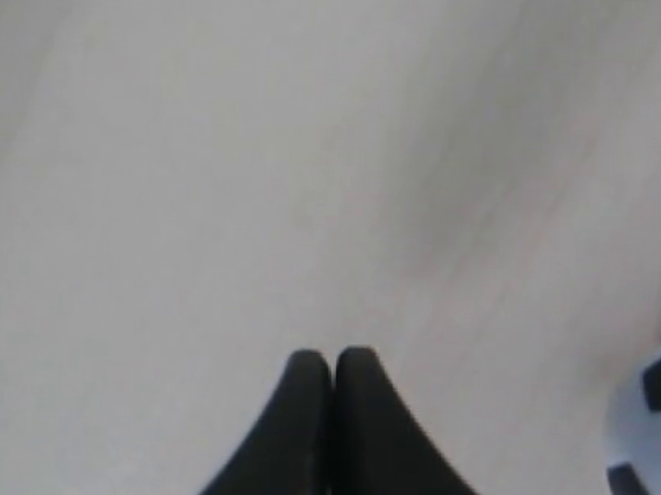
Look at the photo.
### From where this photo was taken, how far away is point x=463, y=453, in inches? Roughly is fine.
About 6 in.

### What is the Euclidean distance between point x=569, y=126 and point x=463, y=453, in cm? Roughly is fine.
About 6 cm.

